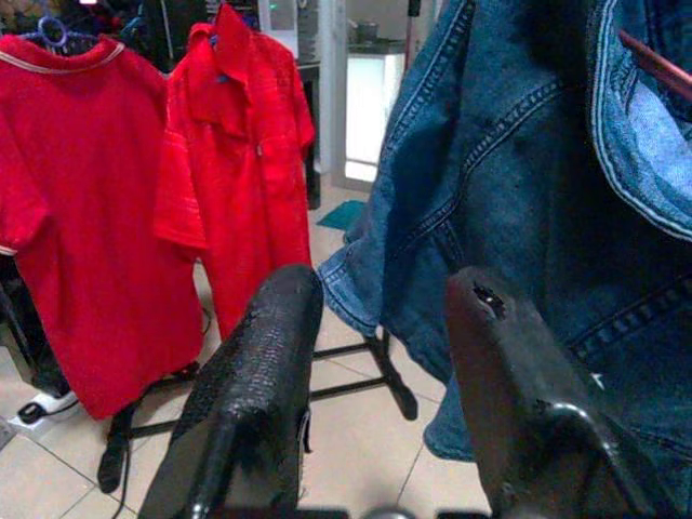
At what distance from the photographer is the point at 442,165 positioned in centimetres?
27.0

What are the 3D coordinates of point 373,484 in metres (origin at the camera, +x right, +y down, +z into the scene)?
(0.053, 0.471, 0.901)

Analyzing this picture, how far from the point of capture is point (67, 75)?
67.6 cm

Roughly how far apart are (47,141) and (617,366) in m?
0.79

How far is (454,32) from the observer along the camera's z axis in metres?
0.23

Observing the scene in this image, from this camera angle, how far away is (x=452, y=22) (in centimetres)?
23.4

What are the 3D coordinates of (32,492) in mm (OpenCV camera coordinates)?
(-641, 475, 877)

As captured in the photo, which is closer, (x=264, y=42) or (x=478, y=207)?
(x=478, y=207)

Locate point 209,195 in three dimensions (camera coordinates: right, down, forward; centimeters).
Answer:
(-23.5, -10.8, 73.5)

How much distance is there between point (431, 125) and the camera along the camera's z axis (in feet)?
0.85

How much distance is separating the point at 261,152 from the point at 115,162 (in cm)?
25.7

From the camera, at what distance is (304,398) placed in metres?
0.07

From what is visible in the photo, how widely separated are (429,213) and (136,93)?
71.3 cm

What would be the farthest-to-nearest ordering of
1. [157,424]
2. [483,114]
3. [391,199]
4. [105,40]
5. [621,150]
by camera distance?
[157,424]
[105,40]
[391,199]
[483,114]
[621,150]

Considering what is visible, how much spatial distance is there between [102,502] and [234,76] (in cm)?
86.0

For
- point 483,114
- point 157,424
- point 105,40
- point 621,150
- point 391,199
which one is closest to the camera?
point 621,150

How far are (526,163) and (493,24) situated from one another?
0.07 meters

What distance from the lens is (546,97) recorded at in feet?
0.64

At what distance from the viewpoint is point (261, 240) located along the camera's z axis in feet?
2.83

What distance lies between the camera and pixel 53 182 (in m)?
0.68

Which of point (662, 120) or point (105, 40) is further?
point (105, 40)

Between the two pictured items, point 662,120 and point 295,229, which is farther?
point 295,229

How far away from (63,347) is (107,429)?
32.9 cm
